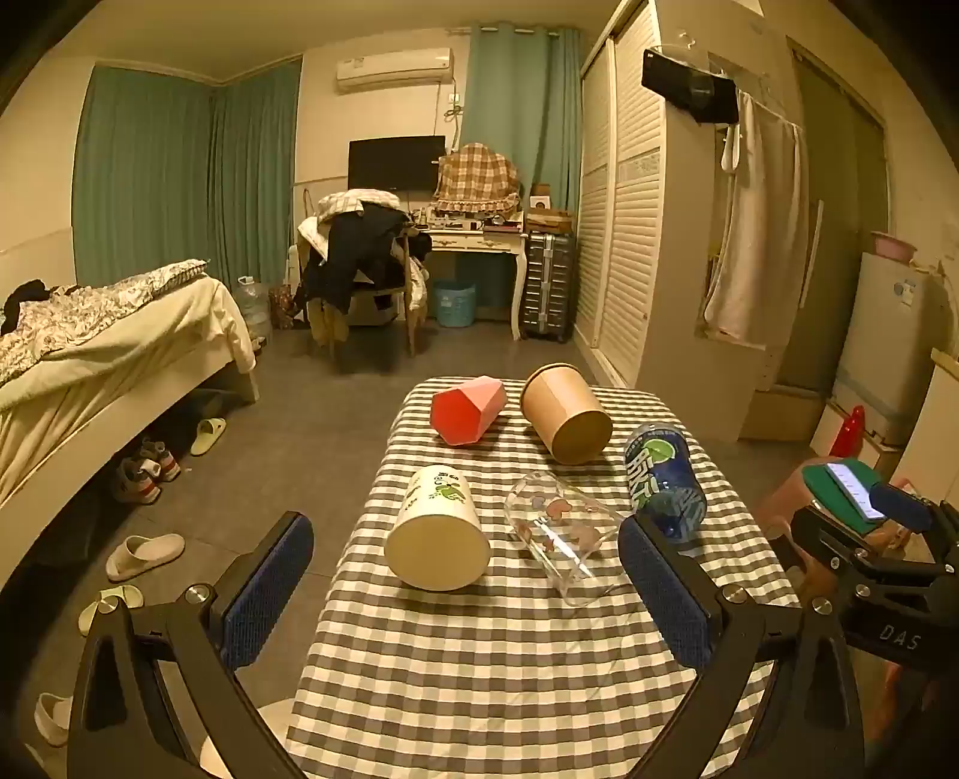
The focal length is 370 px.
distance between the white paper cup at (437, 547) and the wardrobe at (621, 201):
1915 mm.
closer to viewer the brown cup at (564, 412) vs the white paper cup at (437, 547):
The white paper cup.
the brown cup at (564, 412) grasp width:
73 mm.
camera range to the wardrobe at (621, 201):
1536 mm.
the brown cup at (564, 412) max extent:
118 mm.
